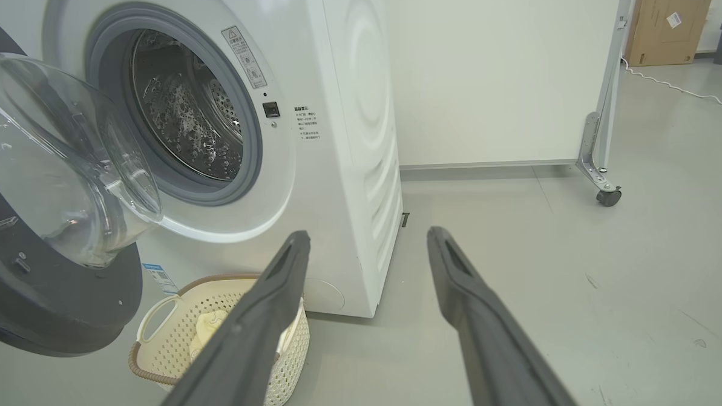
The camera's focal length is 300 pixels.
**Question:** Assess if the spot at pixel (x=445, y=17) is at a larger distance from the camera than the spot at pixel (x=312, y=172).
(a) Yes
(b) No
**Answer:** (a)

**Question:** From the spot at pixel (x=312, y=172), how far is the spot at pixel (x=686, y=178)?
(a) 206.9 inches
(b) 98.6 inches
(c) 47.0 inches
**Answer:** (c)

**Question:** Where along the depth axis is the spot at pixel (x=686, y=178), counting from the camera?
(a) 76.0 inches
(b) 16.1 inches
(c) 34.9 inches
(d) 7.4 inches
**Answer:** (c)

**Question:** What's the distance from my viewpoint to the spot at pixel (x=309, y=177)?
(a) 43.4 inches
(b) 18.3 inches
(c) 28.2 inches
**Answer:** (b)

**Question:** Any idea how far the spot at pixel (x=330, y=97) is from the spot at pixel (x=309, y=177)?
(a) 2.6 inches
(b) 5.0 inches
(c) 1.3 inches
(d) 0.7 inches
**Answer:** (b)

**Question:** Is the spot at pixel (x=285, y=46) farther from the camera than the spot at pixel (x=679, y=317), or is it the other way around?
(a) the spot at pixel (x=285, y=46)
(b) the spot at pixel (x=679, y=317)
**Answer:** (b)

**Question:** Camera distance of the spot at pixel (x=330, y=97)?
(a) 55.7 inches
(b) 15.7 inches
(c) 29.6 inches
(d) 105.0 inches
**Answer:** (b)

